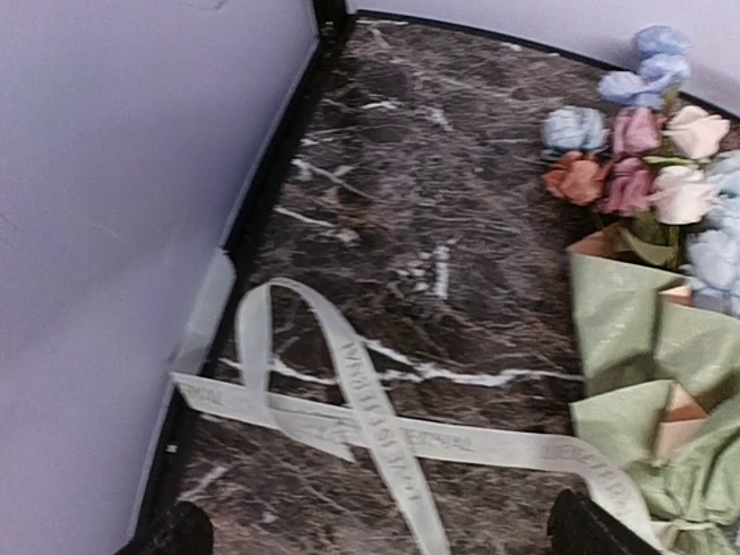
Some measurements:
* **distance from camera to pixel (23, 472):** 0.180 m
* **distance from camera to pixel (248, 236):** 0.335 m
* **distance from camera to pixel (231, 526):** 0.258 m
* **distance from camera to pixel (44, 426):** 0.197 m
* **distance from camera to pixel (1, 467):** 0.165 m
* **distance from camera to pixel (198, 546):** 0.083 m
